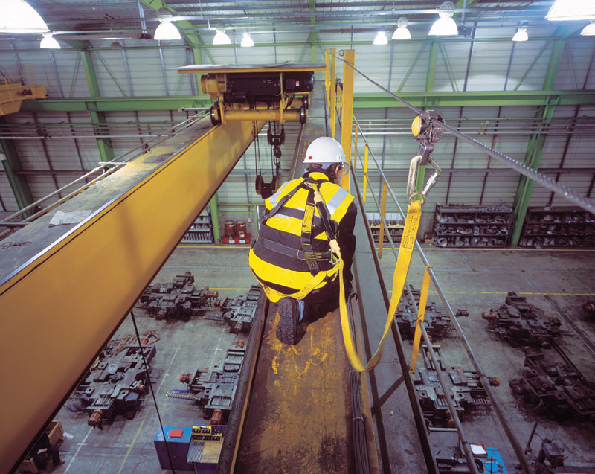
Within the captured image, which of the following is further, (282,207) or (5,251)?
(282,207)

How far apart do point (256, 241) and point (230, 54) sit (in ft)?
46.2

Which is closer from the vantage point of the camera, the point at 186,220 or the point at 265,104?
the point at 186,220

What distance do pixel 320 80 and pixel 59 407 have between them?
14.5 m

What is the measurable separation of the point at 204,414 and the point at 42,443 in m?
3.17

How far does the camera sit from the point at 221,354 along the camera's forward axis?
944 cm

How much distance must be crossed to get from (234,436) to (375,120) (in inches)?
571

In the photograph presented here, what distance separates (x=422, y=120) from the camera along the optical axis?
1.38 metres

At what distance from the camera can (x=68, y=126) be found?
15250mm

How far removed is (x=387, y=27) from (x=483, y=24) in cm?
357

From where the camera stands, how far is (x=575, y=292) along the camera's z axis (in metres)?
12.2

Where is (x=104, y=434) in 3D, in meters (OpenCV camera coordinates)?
(-4.40, 4.51, 7.40)

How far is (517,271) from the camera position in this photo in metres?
13.5

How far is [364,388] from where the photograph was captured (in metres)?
2.17

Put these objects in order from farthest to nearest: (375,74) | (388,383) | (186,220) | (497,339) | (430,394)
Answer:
(375,74) → (497,339) → (430,394) → (186,220) → (388,383)

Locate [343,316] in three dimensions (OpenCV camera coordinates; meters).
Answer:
(0.29, 0.50, 2.04)

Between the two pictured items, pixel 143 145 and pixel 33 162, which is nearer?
pixel 143 145

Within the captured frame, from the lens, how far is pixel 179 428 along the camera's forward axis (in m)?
6.75

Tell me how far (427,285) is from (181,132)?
3.59 meters

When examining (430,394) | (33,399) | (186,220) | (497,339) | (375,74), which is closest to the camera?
(33,399)

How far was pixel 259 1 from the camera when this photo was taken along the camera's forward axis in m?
11.4

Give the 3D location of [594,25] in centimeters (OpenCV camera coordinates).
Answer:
(738, -525, 806)

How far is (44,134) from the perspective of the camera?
48.6 feet
